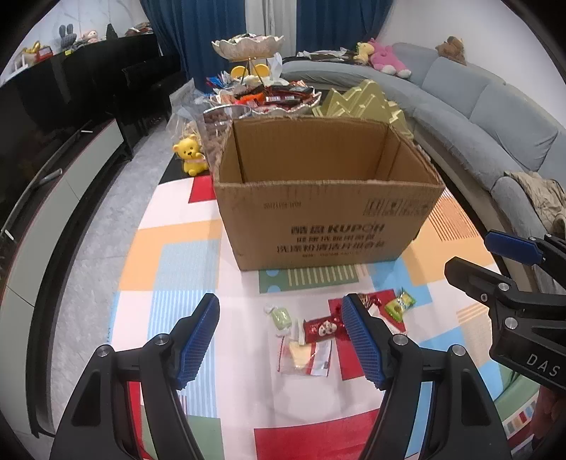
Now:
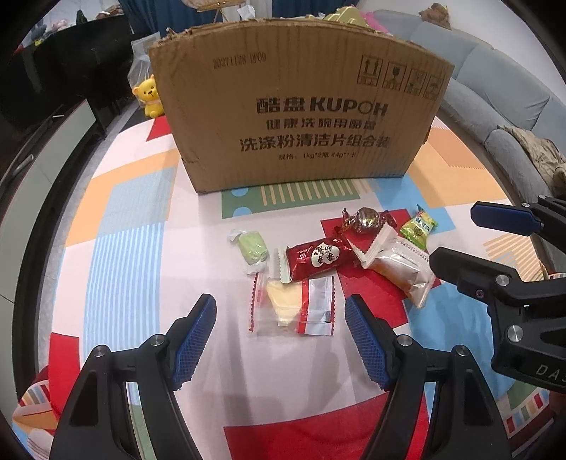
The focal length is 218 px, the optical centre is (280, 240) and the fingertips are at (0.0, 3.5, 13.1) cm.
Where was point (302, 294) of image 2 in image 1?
[311, 351]
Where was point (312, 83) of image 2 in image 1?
[331, 217]
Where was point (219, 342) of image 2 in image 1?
[257, 377]
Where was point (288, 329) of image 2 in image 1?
[301, 371]
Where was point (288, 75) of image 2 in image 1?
[315, 214]
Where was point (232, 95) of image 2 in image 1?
[275, 224]
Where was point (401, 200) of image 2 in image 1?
[390, 281]
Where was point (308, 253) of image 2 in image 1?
[317, 327]
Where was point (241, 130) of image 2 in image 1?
[278, 241]
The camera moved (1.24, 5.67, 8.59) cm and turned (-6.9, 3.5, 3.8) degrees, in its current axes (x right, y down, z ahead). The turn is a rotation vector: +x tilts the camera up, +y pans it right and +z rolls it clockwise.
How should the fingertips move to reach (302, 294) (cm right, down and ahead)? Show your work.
Match in image 1: (311, 351)
Lens distortion: too large to triangulate
Depth ~ 14.4 cm
Right of the camera = (x - centre x) * depth / focal length = (302 - 280) * 14.4 / 218 = 1.5 cm
Down from the camera = (y - centre y) * depth / focal length = (294 - 240) * 14.4 / 218 = 3.6 cm
From the fingertips = (right, down, depth) - fingertips = (1.5, 3.6, 14.4) - (0.0, 3.5, 13.1) = (1.5, 0.1, 1.3) cm
Is that point where the fingertips would close? maybe
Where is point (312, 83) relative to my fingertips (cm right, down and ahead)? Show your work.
Match in image 1: (331, 217)
Lens distortion: too large to triangulate
Depth ~ 11.7 cm
Right of the camera ~ 2.1 cm
Down from the camera ~ -10.5 cm
From the fingertips = (right, down, depth) - fingertips = (2.1, -10.5, 11.7) - (0.0, 3.5, 13.1) = (2.1, -14.0, -1.4) cm
Is that point where the fingertips would close? no
